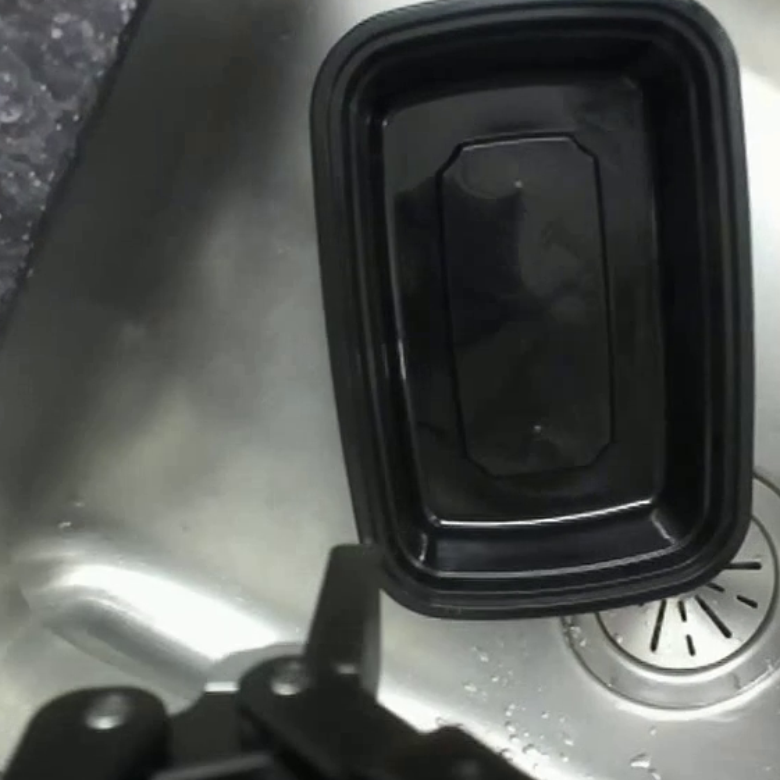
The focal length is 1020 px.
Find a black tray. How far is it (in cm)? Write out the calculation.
Location: (533, 153)
Endpoints: (327, 317), (750, 285)
Size in pixels = sqrt((750 - 327)^2 + (317 - 285)^2) = 424 px
True size ≈ 15.2 cm
Depth = focal length * true size / size in pixels = 1020 * 15.2 / 424 = 36.6 cm
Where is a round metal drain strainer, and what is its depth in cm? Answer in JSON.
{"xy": [680, 651], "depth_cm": 45.8}
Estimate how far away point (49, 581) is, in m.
0.398
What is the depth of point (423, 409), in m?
0.419
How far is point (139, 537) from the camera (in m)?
0.417
